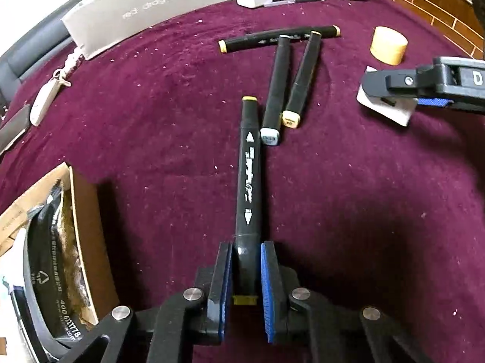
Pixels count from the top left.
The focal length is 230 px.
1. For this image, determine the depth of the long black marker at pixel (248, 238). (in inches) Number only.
4.8
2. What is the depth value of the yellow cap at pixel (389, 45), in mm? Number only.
171
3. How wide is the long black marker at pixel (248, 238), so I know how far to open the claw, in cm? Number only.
1.3
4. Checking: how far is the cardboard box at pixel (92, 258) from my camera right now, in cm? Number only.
11.0
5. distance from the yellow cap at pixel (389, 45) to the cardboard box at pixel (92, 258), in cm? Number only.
31.2
